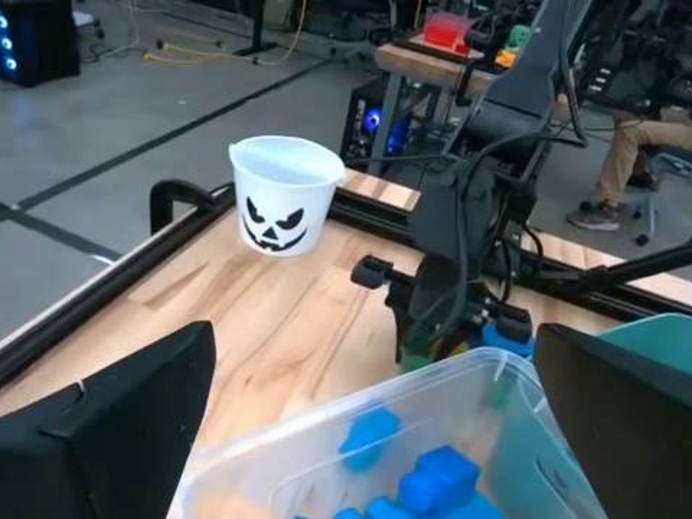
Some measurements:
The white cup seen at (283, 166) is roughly 12.1 cm across.
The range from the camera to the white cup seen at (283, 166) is 65.0 cm.
